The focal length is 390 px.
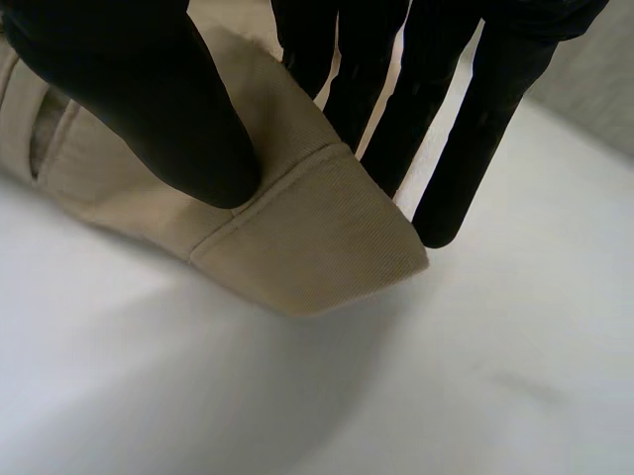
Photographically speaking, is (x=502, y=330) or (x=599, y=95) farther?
(x=599, y=95)

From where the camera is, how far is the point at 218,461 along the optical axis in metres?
0.129

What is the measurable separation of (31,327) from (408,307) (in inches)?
6.30

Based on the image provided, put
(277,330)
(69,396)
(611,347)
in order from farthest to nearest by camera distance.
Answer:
1. (611,347)
2. (277,330)
3. (69,396)

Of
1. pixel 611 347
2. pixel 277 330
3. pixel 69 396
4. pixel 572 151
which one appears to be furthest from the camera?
pixel 572 151

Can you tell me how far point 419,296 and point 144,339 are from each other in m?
0.132

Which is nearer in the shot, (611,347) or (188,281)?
(188,281)

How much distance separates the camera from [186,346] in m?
0.151

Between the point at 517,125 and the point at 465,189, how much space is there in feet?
1.402

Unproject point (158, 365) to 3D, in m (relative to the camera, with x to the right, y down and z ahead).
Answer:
(-0.058, 0.049, 0.144)

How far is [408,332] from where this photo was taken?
185 mm

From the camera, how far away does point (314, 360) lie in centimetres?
16.2

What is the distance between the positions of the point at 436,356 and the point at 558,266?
5.66 inches

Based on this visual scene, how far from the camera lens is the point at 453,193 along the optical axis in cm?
12.8

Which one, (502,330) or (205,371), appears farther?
(502,330)

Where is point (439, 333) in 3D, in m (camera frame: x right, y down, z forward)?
(0.061, 0.048, 0.189)

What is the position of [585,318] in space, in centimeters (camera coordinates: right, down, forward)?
(16.4, 5.1, 23.3)

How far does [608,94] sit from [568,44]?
0.294 ft

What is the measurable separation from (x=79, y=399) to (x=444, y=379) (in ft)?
0.468

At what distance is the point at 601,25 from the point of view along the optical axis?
51.0 centimetres

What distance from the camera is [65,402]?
0.129 m

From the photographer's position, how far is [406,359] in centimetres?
17.3

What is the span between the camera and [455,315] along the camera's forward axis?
20.1 cm
